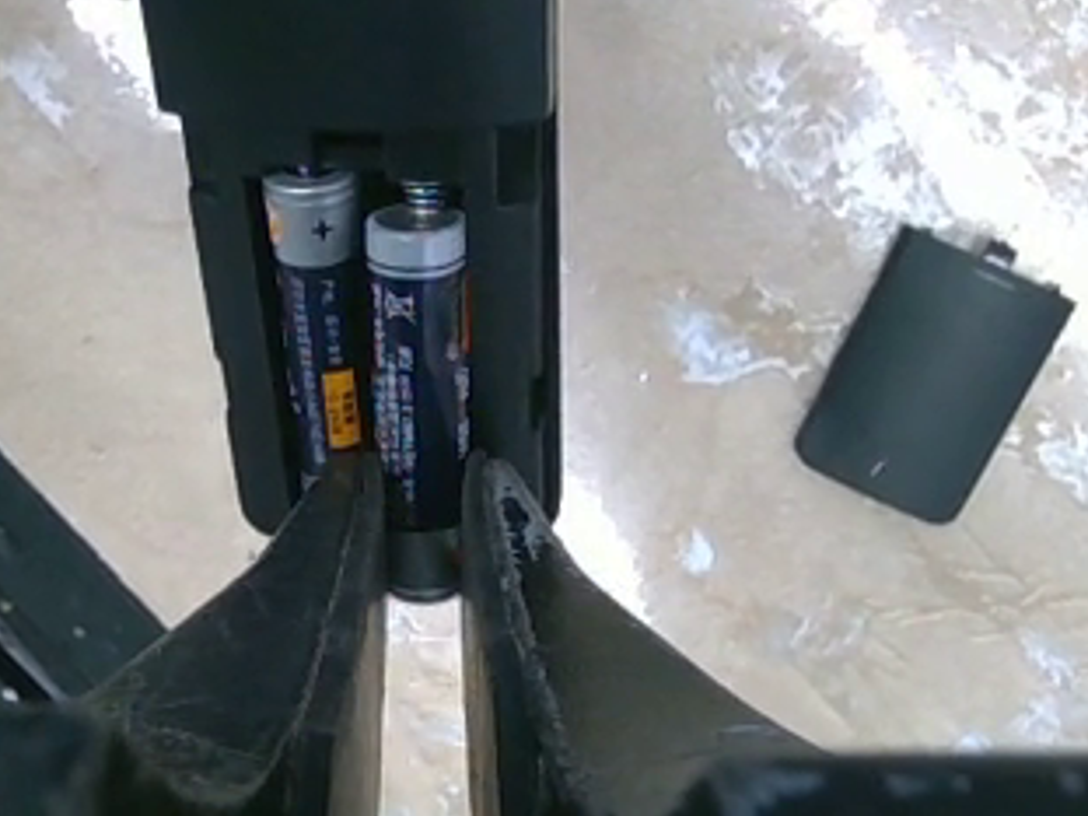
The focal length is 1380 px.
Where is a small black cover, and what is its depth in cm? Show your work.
Location: (949, 341)
Edge pixels: (873, 495), (997, 248)
Size in the image = sqrt((997 - 873)**2 + (495 - 248)**2) = 276 px
True size ~ 5.8 cm
Depth = focal length * true size / size in the image = 1380 * 5.8 / 276 = 29.0 cm
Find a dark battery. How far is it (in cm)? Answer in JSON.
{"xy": [414, 243], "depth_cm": 13.1}
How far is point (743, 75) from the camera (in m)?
0.288
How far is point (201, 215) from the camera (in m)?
0.139
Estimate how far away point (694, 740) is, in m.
0.074
